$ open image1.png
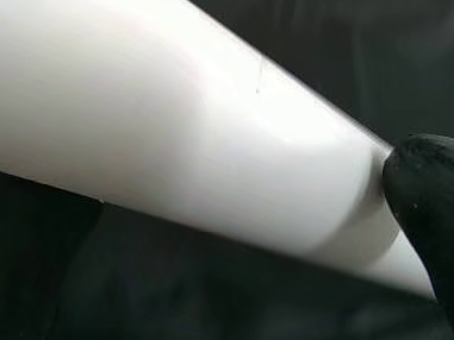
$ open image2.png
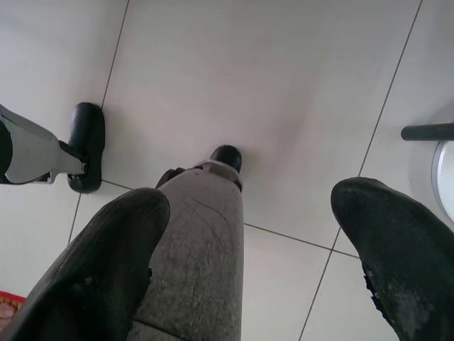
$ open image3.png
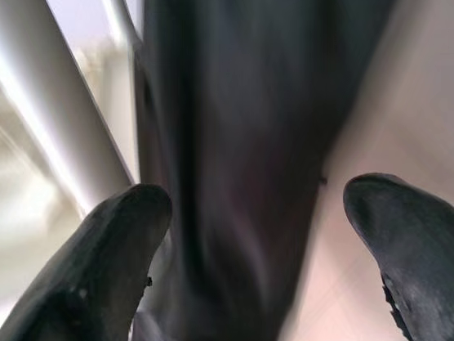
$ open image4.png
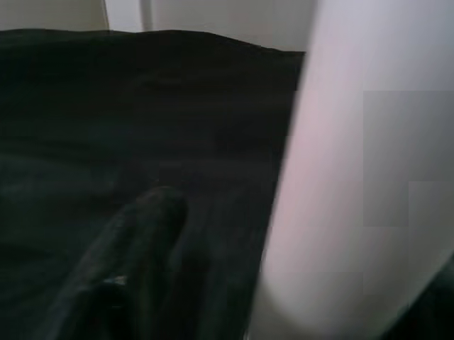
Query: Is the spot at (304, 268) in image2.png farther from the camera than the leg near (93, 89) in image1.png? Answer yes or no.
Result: yes
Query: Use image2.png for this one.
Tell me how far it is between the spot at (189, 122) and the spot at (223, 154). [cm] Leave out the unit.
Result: 9.8
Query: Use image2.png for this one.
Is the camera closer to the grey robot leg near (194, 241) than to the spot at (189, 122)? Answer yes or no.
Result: yes
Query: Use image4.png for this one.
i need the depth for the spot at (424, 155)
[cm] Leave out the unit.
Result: 3.6
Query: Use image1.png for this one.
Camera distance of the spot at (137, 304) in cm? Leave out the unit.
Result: 17.5
